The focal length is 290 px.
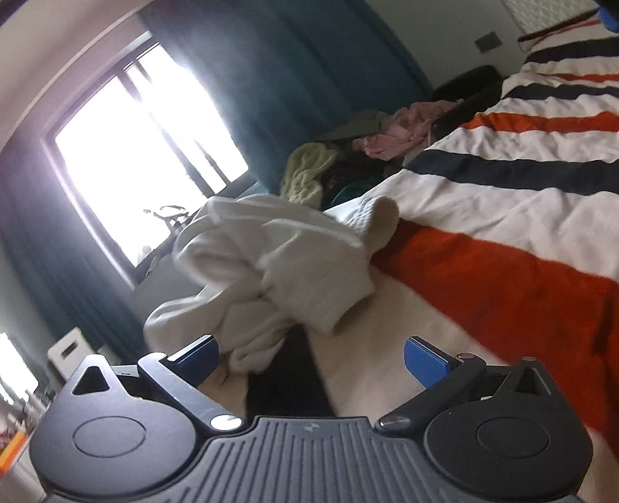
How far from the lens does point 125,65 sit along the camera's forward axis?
1362 millimetres

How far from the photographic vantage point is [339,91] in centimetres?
156.0

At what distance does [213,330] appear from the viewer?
35.5cm

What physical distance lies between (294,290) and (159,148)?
1.811 metres

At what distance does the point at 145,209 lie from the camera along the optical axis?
1.301 meters

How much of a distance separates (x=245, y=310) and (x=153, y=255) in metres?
1.598

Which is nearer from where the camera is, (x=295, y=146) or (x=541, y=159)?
(x=541, y=159)

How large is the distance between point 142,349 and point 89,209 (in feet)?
3.342

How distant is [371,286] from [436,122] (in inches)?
42.53

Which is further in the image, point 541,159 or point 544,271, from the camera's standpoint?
point 541,159

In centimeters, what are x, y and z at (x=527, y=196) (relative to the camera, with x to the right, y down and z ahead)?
(23.3, -8.1, 24.5)

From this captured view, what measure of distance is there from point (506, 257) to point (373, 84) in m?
1.877

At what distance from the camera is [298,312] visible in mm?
320

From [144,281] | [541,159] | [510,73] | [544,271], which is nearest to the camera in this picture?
[544,271]

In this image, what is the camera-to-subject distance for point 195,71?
1.327 m

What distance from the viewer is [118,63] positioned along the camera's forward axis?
1336 millimetres

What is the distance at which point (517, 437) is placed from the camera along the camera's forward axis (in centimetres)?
4.6

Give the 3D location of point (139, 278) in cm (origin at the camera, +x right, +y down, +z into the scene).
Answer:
(-114.2, 5.6, 165.2)

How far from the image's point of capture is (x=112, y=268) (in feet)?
5.021

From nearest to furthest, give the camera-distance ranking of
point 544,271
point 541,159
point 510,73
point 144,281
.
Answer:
point 544,271 < point 541,159 < point 510,73 < point 144,281

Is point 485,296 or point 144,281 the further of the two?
point 144,281

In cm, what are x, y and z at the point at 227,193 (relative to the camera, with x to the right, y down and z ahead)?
(-53.5, -47.6, 169.5)
